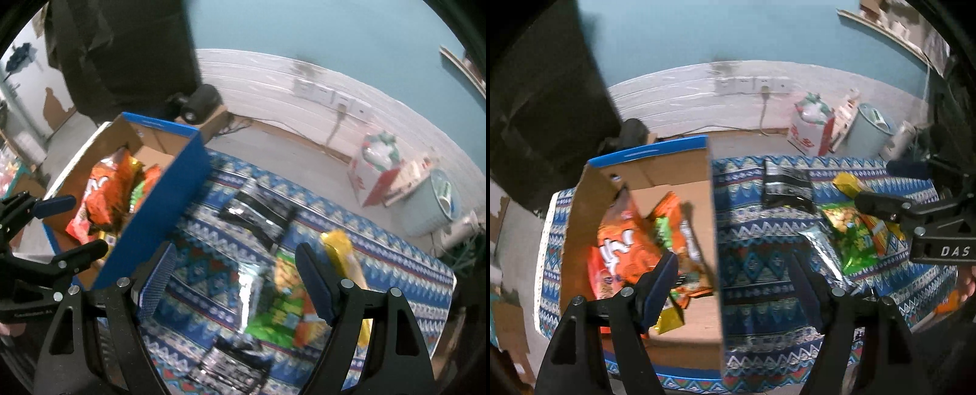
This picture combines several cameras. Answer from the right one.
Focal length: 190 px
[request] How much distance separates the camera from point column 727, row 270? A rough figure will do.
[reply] Approx. 26 cm.
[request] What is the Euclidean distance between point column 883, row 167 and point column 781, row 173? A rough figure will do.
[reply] Approx. 29 cm.
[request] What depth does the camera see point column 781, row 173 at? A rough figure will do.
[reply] Approx. 27 cm.
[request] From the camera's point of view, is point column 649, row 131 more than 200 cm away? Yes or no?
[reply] No.
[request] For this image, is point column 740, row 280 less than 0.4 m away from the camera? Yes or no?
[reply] Yes.
